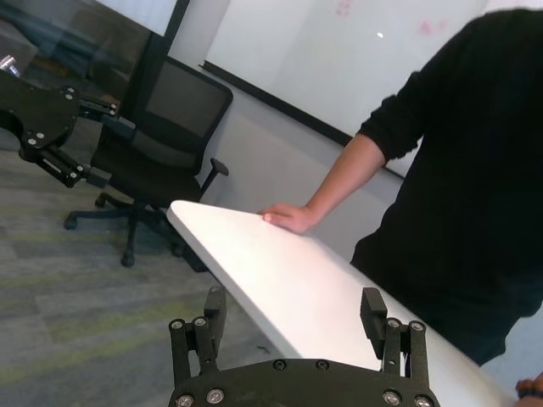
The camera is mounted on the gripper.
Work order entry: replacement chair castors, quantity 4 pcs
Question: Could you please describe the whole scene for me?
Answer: A person in a black top stands beside a white table with one hand resting on it, in what looks like an office or meeting room. Behind them are a whiteboard and a black office chair on a grey patterned carpet. Black gripper jaws show at the bottom edge, and part of a black robotic device is visible at the left.

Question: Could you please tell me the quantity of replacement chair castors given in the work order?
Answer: 4 pcs

Question: Could you tell me how far apart the spot at pixel (326, 57) and the table located at (280, 271) really are? Round it.
Answer: 1.4 metres

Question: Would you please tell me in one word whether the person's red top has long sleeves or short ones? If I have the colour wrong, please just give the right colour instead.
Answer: Black

Question: Let me know the depth of the point located at (162, 127). Round it.
Answer: 1.9 metres

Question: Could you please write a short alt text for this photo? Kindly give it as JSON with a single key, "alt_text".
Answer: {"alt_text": "A robot gripper's view of a person resting a hand on a white table in an office room"}

